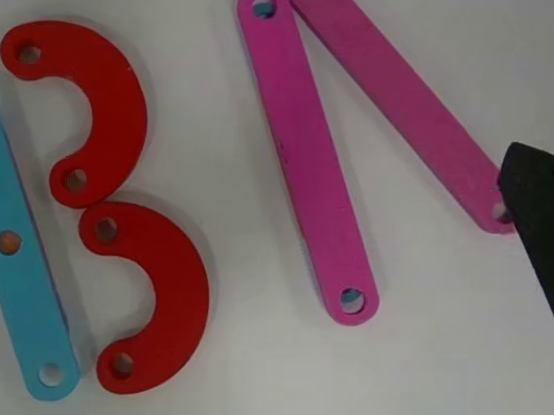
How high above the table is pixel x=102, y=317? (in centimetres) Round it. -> 0
